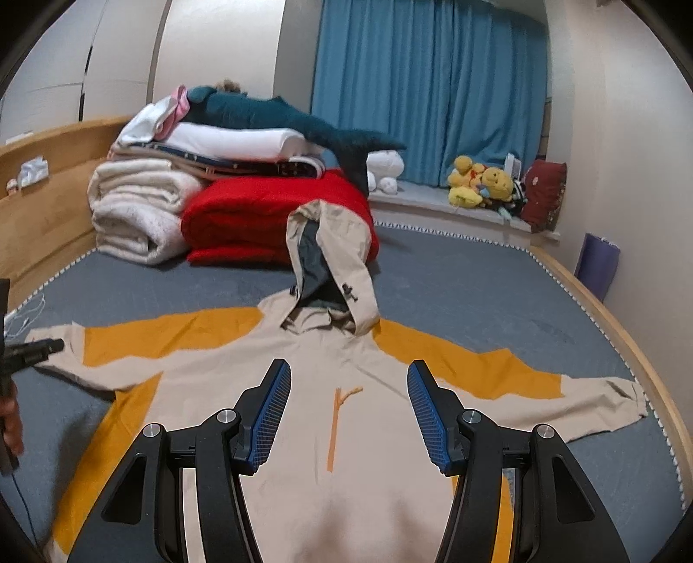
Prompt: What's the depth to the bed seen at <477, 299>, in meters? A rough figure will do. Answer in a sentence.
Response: The estimated depth of the bed seen at <477, 299> from the camera is 0.67 m.

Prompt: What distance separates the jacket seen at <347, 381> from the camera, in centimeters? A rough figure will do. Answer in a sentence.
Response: The camera sees the jacket seen at <347, 381> at a depth of 41 cm.

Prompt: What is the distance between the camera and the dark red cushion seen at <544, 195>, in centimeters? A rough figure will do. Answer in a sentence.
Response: From the viewpoint of this photo, the dark red cushion seen at <544, 195> is 94 cm away.

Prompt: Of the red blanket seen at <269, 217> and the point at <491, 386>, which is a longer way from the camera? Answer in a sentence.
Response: Between the red blanket seen at <269, 217> and the point at <491, 386>, the greater distance from the camera belongs to the red blanket seen at <269, 217>.

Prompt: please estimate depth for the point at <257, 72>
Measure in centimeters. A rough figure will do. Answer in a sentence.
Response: The estimated depth of the point at <257, 72> from the camera is 85 cm.

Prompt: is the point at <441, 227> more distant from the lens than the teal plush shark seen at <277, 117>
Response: yes

